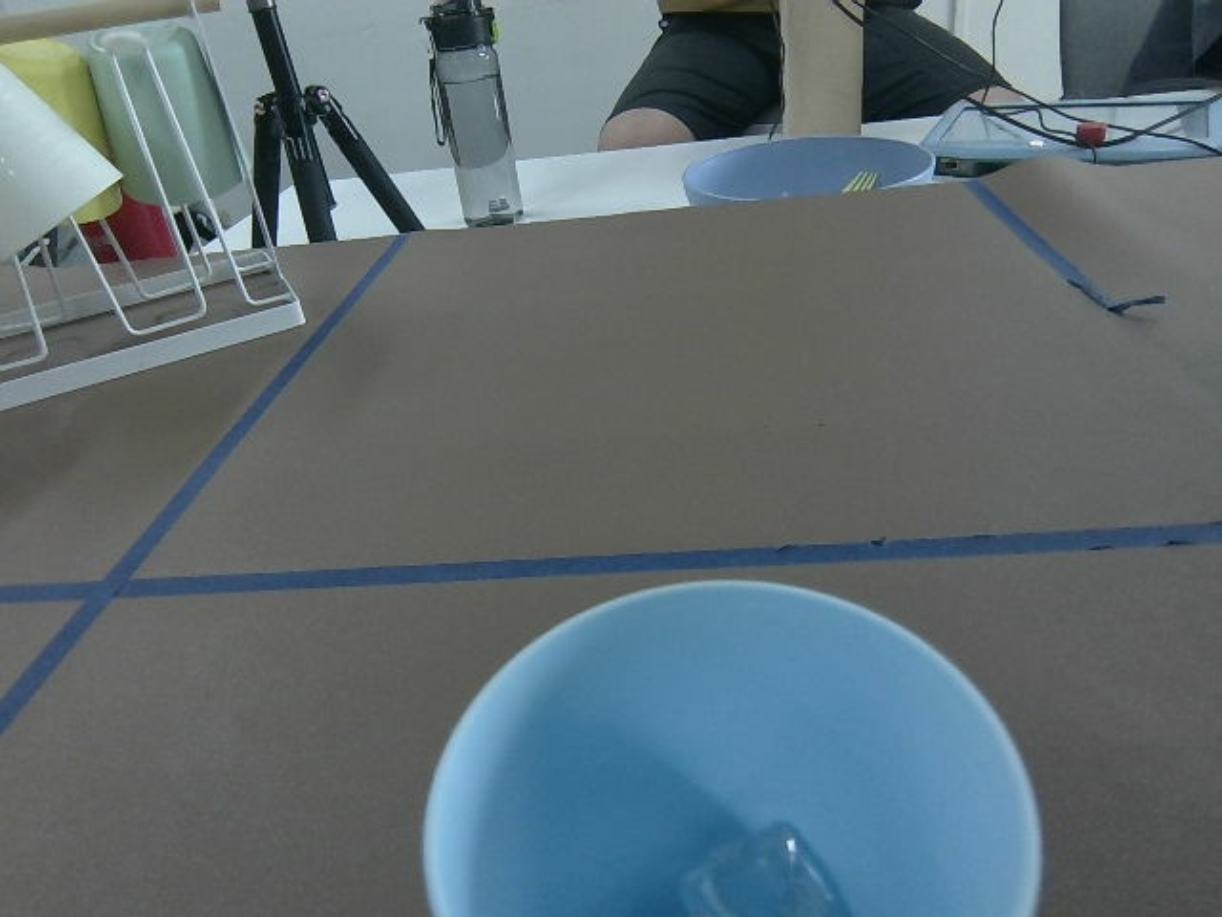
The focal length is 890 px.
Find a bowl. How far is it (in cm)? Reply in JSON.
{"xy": [799, 167], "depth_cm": 79.0}
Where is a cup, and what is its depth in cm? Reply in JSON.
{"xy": [138, 62], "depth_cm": 46.4}
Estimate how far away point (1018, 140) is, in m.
0.942
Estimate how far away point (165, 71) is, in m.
0.475
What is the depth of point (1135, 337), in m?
0.390
